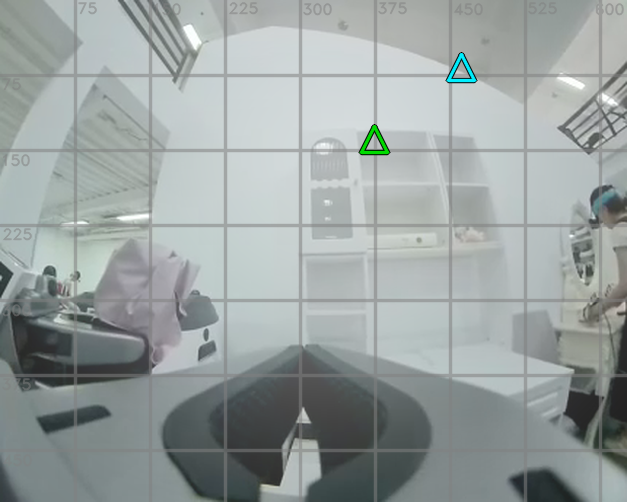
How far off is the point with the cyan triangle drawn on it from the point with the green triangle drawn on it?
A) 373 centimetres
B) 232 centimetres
A
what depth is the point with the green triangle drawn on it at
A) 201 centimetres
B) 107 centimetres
B
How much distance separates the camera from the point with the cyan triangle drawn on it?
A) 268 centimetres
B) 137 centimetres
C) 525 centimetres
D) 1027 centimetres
A
